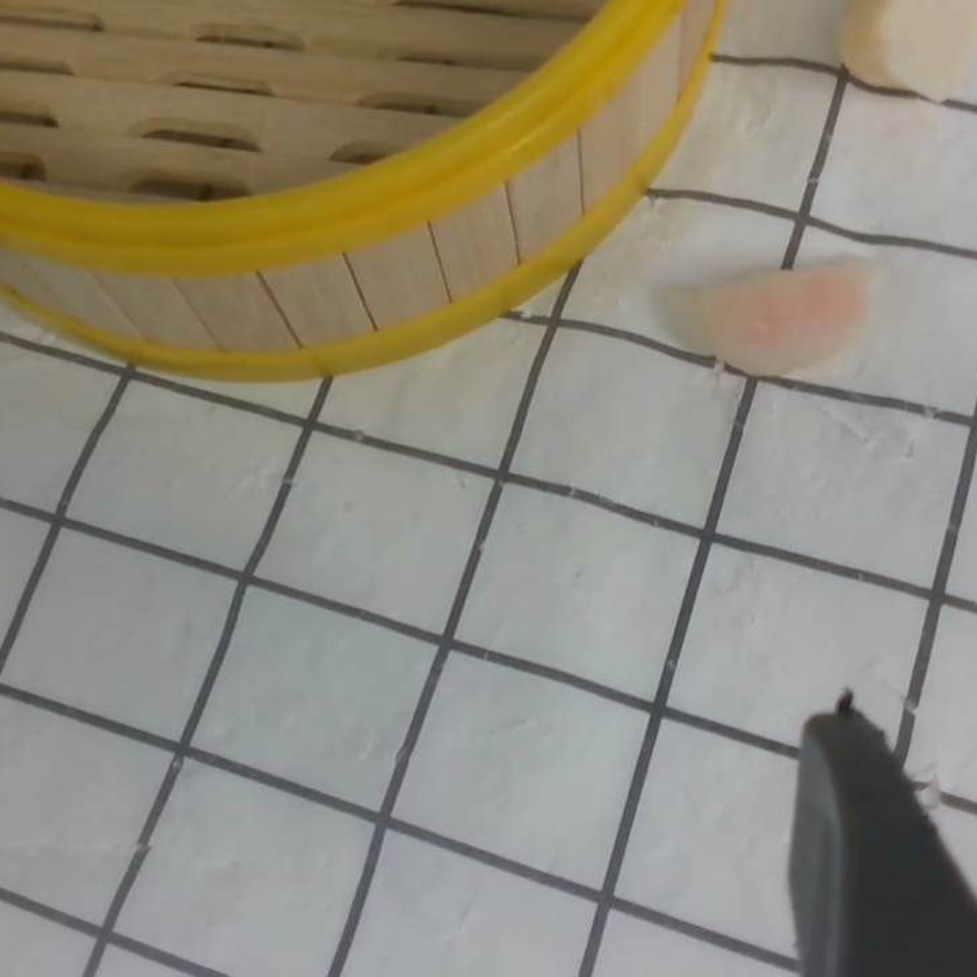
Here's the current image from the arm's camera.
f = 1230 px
Question: How long is one of the pink dumplings in centimeters?
Answer: 3.8

Question: How wide is one of the pink dumplings from the gripper's point of view in centimeters?
Answer: 2.3

Question: What depth would a depth sensor at the camera report for the pink dumplings in centimeters?
Answer: 27.0

